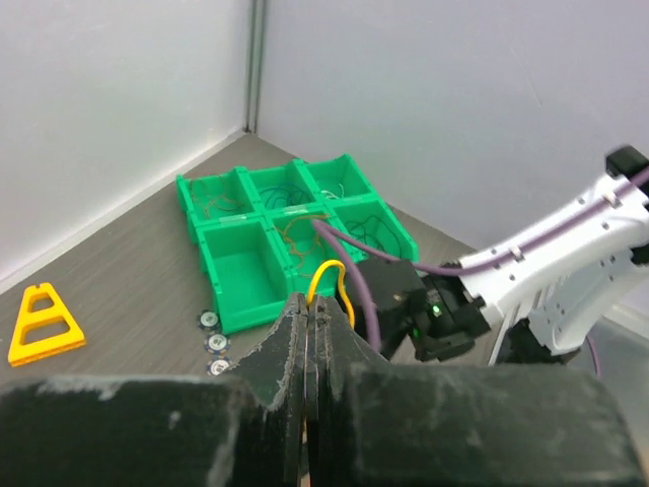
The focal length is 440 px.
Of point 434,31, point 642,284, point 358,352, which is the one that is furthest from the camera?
point 642,284

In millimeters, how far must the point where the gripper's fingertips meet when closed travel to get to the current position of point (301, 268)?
665

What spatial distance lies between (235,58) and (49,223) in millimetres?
511

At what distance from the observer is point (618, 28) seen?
0.649 m

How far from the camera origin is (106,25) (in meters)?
0.654

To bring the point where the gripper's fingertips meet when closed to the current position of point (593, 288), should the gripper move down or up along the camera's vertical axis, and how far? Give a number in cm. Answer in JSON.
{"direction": "down", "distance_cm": 3.5}

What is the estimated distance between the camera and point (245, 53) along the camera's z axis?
0.980 meters

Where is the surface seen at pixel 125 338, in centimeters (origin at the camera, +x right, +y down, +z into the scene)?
(-30.4, 14.5, 66.3)

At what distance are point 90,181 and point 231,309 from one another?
34.2 cm

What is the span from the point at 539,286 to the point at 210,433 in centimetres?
45.6

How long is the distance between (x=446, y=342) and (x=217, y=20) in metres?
0.758

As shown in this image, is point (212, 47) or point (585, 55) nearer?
point (585, 55)

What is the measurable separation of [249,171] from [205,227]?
8.47 inches

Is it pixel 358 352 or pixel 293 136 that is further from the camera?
pixel 293 136

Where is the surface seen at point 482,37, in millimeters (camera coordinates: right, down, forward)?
(269, -353, 748)

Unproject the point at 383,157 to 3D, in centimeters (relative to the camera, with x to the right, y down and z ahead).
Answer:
(13.3, -19.2, 98.4)

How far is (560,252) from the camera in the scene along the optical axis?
1.360ft

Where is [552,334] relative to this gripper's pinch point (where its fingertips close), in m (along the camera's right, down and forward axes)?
(0.310, 0.103, 0.438)

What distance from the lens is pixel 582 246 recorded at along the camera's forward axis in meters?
0.411

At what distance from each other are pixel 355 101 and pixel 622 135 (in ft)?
1.627

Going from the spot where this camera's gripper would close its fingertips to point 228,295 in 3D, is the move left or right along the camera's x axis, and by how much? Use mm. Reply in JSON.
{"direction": "left", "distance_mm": 159}

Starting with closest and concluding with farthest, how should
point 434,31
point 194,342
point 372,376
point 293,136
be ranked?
point 372,376 < point 194,342 < point 434,31 < point 293,136

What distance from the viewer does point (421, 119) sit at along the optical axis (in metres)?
0.888

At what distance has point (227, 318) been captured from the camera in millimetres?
665

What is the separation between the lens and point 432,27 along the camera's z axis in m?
0.779

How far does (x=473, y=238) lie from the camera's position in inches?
38.07

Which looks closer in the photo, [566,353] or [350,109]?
[566,353]
